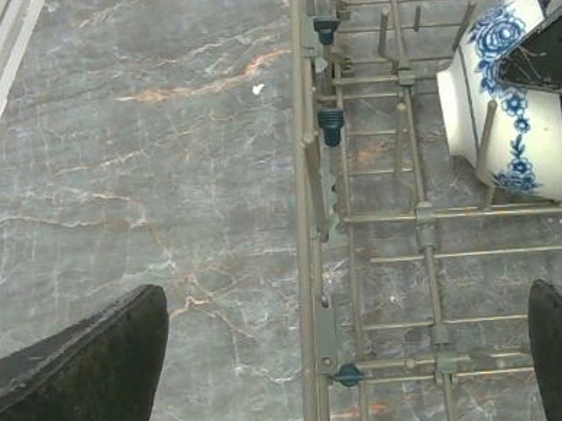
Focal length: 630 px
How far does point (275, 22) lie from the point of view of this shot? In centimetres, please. Around 48.6 centimetres
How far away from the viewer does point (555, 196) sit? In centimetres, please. Around 31.8 centimetres
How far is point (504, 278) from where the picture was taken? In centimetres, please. Around 37.3 centimetres
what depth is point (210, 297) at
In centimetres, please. Around 39.2 centimetres
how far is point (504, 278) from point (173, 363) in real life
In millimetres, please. Around 207 millimetres
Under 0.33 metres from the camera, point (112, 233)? No
